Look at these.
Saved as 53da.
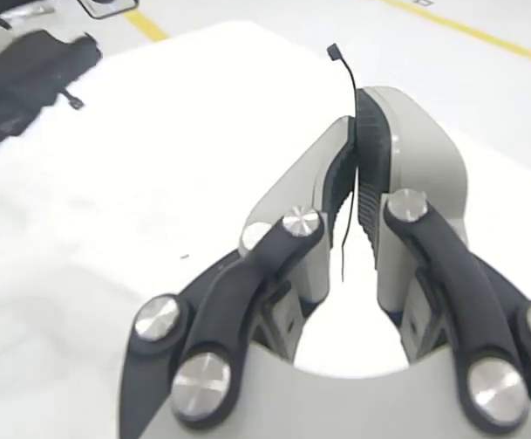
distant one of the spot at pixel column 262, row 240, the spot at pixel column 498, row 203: The spot at pixel column 498, row 203
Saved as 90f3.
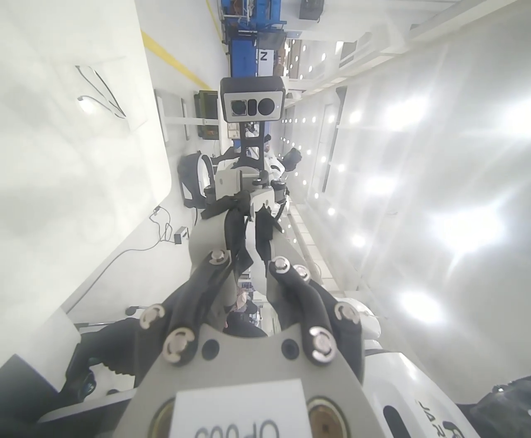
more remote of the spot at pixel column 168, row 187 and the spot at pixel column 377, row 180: The spot at pixel column 377, row 180
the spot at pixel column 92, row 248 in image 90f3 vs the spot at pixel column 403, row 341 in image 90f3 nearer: The spot at pixel column 92, row 248 in image 90f3
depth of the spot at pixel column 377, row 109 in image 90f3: 4897 millimeters
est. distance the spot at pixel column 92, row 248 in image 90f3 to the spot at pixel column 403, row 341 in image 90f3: 6304 millimeters
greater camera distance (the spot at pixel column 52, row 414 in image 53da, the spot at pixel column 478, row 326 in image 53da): The spot at pixel column 52, row 414 in image 53da
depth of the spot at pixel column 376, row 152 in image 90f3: 4922 millimeters
